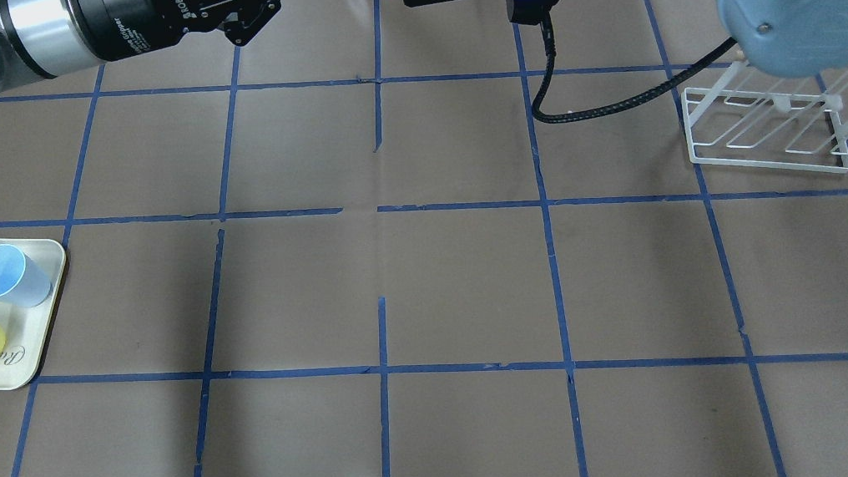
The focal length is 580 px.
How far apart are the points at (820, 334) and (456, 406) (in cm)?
49.4
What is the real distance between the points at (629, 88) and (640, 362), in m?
0.442
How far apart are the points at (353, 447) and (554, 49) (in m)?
0.702
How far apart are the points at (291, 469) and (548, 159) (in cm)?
58.0
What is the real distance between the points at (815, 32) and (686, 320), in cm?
58.0
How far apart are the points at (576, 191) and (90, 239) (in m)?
0.740
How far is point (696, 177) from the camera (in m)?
0.873
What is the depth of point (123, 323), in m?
0.831
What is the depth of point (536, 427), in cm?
74.5
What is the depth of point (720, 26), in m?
0.989
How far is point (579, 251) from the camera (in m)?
0.839
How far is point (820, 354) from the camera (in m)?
0.768
